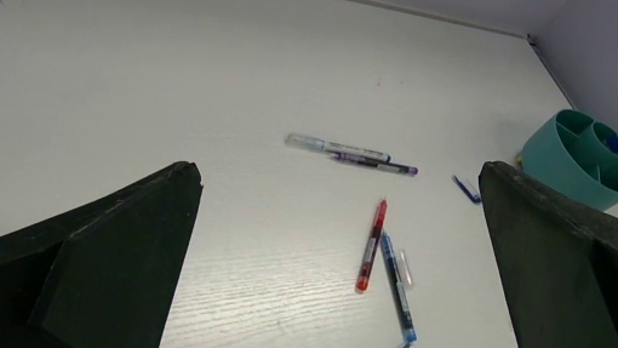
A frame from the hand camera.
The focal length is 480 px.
Input: Move the blue pen at pixel <406, 320>, not the camera: which way, horizontally, gets it centred in the image?
Output: Left
Input: Picture the gripper moving 70 mm forward the way it points: would its fingertips end up short of the blue pen at pixel <406, 320>?
Output: Nope
Input: In the camera image, which side of the hand is the red pen at pixel <376, 229> on: right or left?
Output: Right
Input: Picture the gripper moving 200 mm forward the way it points: would its fingertips end up past the red pen at pixel <376, 229>?
Output: Yep
Input: To get to the red pen at pixel <376, 229>, does the blue pen at pixel <406, 320> need to travel up or down in the frame?
Output: Up
